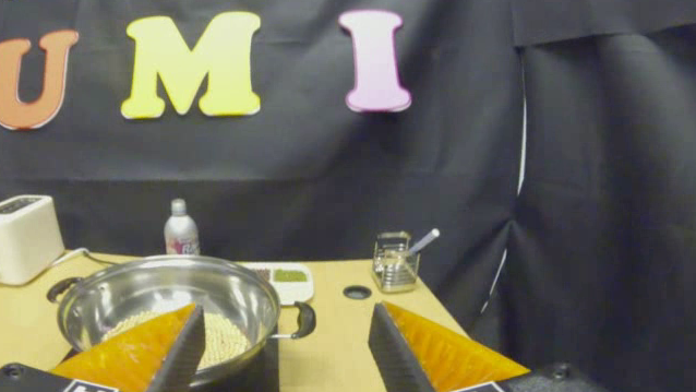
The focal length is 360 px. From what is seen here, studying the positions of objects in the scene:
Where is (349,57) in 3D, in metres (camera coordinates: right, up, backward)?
(0.014, 0.384, -0.807)

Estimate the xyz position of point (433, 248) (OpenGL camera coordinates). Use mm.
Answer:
(238, -163, -942)

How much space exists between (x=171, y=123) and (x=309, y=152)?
35.1 cm

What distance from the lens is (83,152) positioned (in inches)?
27.82

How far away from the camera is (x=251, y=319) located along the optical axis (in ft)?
1.36

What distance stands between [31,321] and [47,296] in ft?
0.33

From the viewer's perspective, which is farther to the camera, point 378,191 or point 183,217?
point 378,191

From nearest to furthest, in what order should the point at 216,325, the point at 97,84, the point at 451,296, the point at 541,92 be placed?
the point at 216,325 < the point at 97,84 < the point at 541,92 < the point at 451,296

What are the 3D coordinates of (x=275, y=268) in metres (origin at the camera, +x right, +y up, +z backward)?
(-0.147, -0.172, -0.711)

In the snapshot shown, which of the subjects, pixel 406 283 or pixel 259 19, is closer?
pixel 406 283

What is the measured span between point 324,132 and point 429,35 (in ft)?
1.33

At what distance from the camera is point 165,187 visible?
789mm

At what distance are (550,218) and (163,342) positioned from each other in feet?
3.03

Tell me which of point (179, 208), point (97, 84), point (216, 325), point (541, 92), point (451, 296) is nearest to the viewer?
point (216, 325)

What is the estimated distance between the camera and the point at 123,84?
70.8 centimetres

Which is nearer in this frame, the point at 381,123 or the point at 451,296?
the point at 381,123

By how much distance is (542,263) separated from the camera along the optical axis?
0.83m

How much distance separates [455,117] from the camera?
87.7 cm

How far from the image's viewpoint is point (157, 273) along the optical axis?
0.45 metres

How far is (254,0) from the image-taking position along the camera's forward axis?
0.75 metres

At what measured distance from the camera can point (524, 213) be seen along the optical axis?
0.90 meters

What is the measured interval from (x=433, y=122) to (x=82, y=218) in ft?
3.21

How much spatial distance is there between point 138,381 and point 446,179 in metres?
0.89
